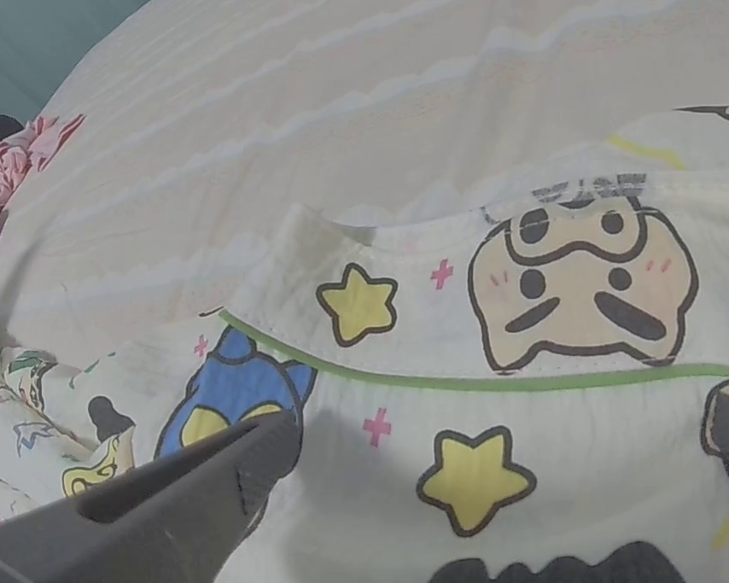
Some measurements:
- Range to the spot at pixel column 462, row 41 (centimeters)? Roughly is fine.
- The depth is 18 cm.
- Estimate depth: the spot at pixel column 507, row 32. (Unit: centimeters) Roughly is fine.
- It's about 16 cm away.
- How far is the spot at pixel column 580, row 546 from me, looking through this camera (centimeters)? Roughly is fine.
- The camera is 8 cm from the spot at pixel column 580, row 546.
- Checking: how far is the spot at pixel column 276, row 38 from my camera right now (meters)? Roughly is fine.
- That's 0.30 m.
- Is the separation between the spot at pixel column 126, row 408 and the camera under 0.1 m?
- nope
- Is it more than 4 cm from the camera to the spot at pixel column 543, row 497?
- yep
